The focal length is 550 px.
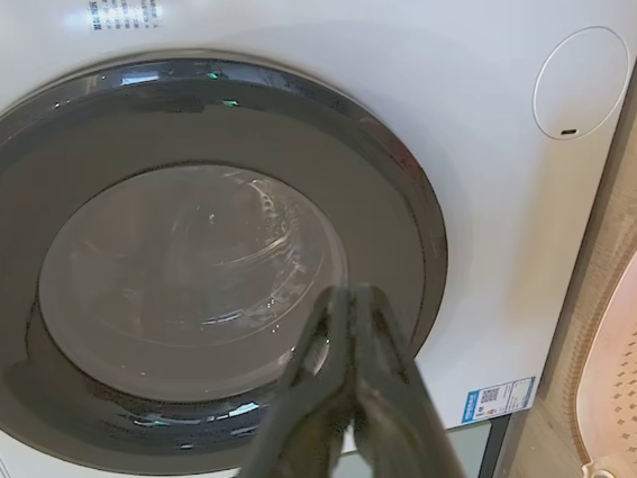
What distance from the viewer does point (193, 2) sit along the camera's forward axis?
16.72 inches

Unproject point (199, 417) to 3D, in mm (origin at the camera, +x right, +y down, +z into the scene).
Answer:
(-136, 204, 653)

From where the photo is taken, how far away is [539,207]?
61.2 centimetres

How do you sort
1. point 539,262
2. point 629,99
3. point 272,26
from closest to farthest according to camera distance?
point 272,26 → point 629,99 → point 539,262

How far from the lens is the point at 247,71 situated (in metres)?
0.422

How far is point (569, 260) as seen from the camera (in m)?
0.669

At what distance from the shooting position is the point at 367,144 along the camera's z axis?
476 millimetres

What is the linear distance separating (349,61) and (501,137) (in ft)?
0.599

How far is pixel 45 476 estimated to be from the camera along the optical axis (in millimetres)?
648

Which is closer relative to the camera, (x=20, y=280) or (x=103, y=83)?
(x=103, y=83)

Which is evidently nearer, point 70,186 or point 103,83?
point 103,83

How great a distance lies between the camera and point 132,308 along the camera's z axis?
1.926ft

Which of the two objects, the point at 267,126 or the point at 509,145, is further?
the point at 509,145

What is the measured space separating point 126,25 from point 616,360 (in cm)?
51.4

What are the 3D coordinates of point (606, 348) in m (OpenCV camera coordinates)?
(0.264, 0.101, 0.501)

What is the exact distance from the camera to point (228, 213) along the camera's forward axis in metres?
0.550

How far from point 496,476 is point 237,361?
586mm

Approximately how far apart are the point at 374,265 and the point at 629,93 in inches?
13.58

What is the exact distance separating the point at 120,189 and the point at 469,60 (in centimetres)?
33.8

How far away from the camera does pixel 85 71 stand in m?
0.411

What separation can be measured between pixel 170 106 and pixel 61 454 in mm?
403

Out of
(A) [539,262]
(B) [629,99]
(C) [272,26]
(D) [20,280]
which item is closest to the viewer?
(C) [272,26]

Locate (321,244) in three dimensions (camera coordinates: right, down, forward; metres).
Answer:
(0.004, 0.006, 0.579)
